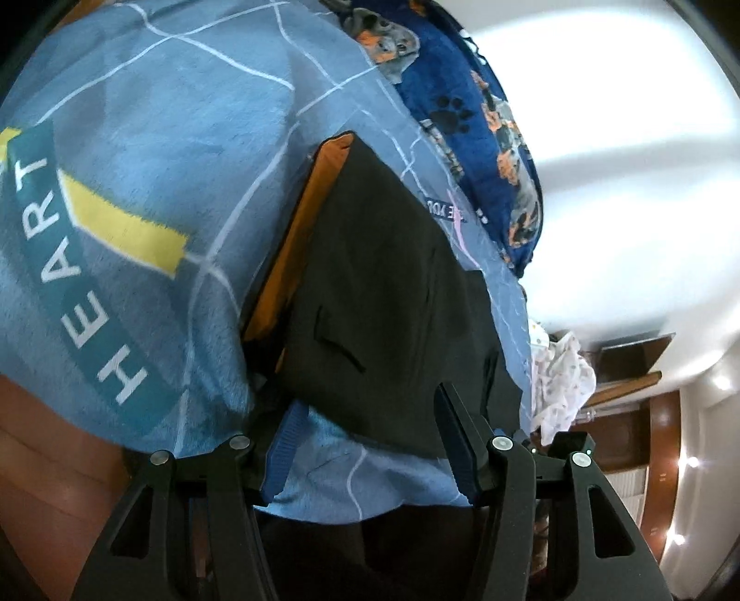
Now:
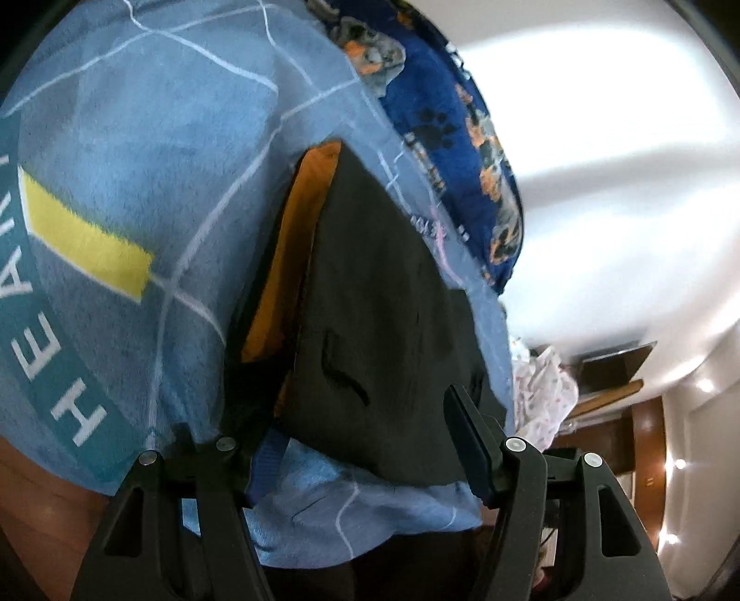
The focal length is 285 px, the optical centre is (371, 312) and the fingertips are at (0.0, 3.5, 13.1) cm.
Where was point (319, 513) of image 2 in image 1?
[331, 473]
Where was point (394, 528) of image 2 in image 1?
[402, 497]
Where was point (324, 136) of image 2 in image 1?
[339, 128]
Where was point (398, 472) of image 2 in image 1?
[402, 442]
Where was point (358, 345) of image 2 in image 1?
[358, 324]
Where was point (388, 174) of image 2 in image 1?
[404, 160]
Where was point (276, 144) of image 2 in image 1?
[294, 139]
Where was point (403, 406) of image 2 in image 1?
[407, 380]
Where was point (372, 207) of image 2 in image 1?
[379, 196]
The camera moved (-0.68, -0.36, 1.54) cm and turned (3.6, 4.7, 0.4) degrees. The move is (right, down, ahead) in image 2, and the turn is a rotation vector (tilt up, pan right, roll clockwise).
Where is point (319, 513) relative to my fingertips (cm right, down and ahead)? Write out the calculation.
Match in image 1: (331, 473)
Lens distortion: too large to triangulate
Depth by eye ≈ 11.6 cm
Right of the camera ≈ -2.6 cm
Down from the camera ≈ 10.2 cm
From the fingertips = (right, down, depth) − fingertips = (-2.6, 10.2, 11.6) − (0.0, 3.5, 13.1) = (-2.6, 6.7, -1.5) cm
If I closed now, would that point be between the fingertips? no
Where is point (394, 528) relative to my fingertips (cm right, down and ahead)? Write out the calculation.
Match in image 1: (402, 497)
Lens distortion: noticeable, but triangulation still works here
Without the rotation = (402, 497) rotated by (-3.6, -4.7, -0.4) degrees = (381, 522)
Parallax in x = 381 − 394 = -13 px
Pixels from centre = 381 − 371 = 10 px
Depth = (focal length × move right − pixels from centre × move ahead) / parallax = (285 × (-0.68) − 10 × 1.54) / (-13) = (-193.8 − 15.4) / (-13) = -209.2 / (-13) = 16.1 cm
Right of the camera ≈ 1.7 cm
Down from the camera ≈ 15.5 cm
From the fingertips = (right, down, depth) − fingertips = (1.7, 15.5, 16.1) − (0.0, 3.5, 13.1) = (1.7, 12.0, 3.0) cm
If I closed now, would that point be between the fingertips? no
